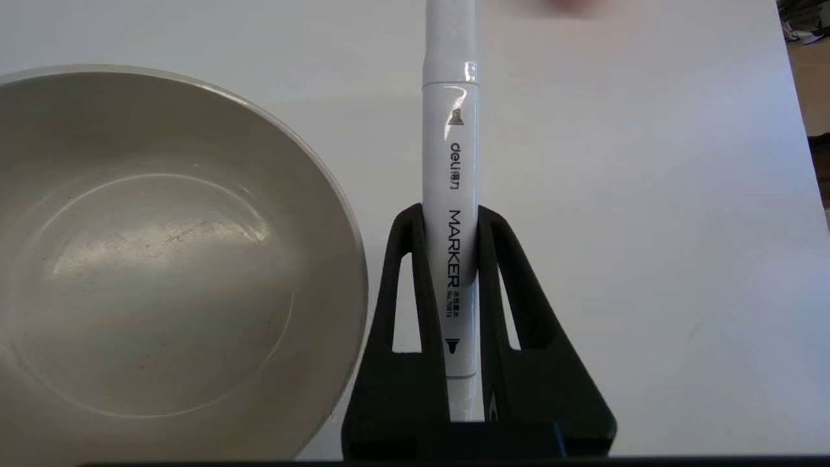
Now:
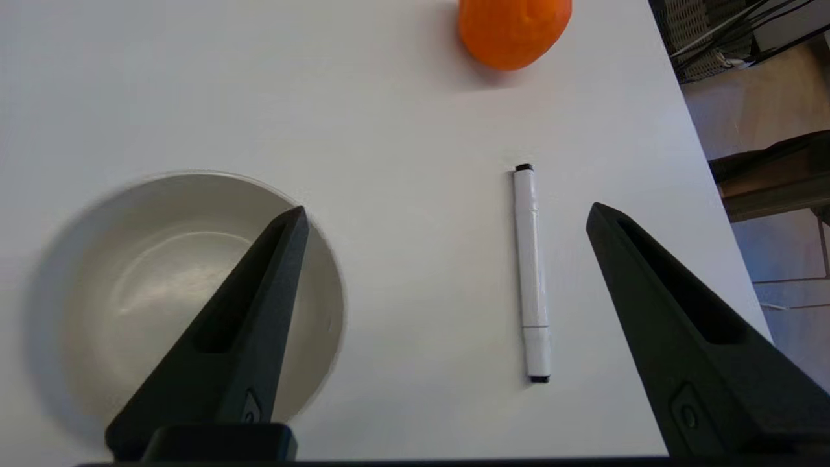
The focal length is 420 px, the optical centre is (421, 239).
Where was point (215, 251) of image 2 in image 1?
[182, 202]
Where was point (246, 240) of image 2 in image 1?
[224, 189]
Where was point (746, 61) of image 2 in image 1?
[814, 34]
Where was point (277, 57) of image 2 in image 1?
out of view
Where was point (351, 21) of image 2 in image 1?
out of view
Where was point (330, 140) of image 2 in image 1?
[352, 63]
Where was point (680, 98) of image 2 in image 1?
[781, 56]
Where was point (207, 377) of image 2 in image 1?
on the gripper
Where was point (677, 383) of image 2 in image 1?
on the gripper
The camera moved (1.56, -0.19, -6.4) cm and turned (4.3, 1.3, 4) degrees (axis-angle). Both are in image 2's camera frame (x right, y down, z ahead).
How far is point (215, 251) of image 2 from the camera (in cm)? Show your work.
Same point in image 1: (182, 202)
Lens distortion: small
With the camera's turn undone = (182, 202) rotated by (-4.3, -1.3, -4) degrees = (169, 251)
Disparity in x = 169 - 215 = -46 px
Pixels from centre = 169 - 421 = -252 px
Depth = (focal length * move right - pixels from centre * move ahead) / disparity = (420 * 1.56 - (-252) * (-6.4)) / (-46) = (655.2 - 1612.8) / (-46) = -957.6 / (-46) = 20.8 cm
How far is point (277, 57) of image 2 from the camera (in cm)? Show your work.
Same point in image 1: out of view, so can't triangulate
Depth ~ 25.6 cm
